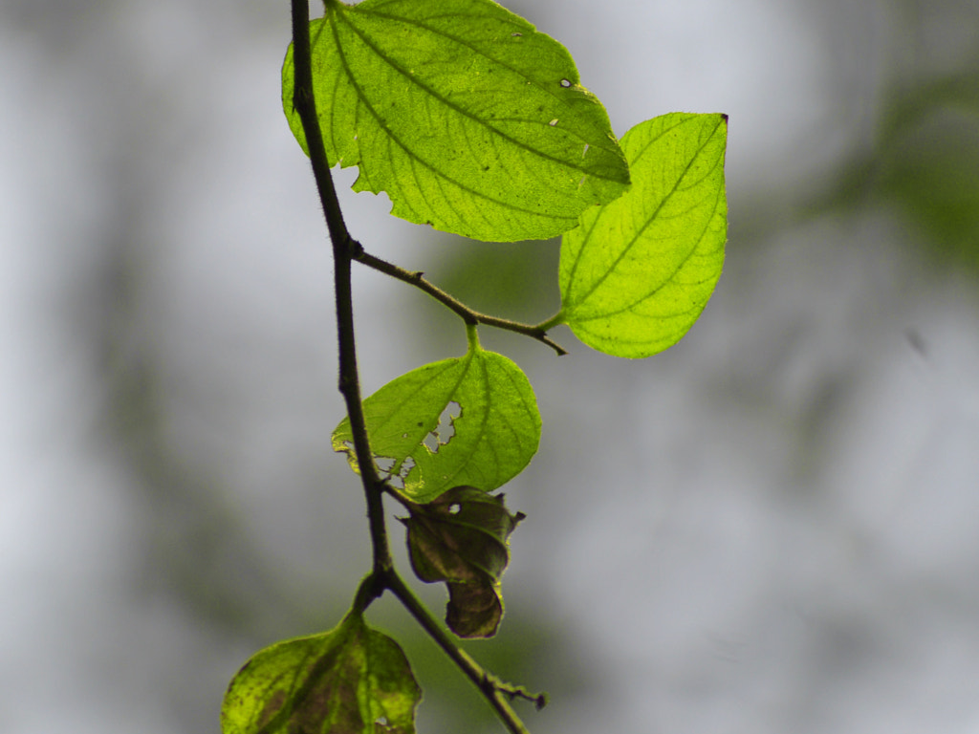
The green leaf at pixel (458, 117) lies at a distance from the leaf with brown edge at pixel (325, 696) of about 4 in.
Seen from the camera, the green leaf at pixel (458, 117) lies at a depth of 8 in.
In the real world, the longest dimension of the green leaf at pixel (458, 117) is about 2 in.
